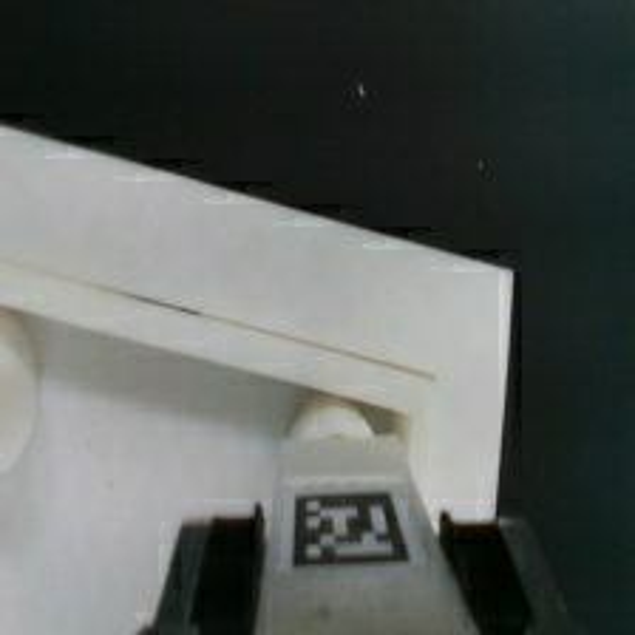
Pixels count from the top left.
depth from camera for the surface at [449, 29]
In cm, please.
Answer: 15.4 centimeters
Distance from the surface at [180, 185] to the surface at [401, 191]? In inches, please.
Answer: 2.9 inches
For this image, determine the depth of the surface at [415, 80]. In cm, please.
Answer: 15.4 centimeters
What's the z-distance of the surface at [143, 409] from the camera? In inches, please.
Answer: 5.8 inches
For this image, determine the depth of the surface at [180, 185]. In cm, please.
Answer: 12.2 centimeters
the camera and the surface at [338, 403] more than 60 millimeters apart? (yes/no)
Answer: Yes
